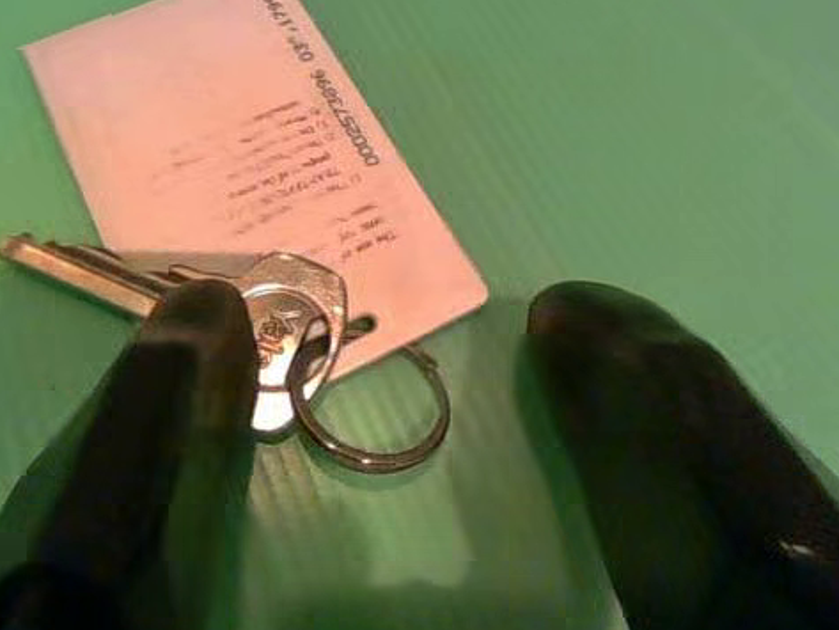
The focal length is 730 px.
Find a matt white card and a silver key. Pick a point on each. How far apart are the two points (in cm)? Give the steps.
Matt white card: pixel (219, 133), depth ≈ 12.5 cm
Silver key: pixel (290, 291), depth ≈ 11.0 cm
Gap across the image ≈ 2.9 cm
Depth gap = 12.5 − 11.0 = 1.5 cm
Distance = √(gap across the image² + depth gap²) = √(2.9² + 1.5²) = 3.3 cm
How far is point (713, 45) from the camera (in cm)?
14.0
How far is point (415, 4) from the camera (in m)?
0.14
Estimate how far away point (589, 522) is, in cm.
10.0
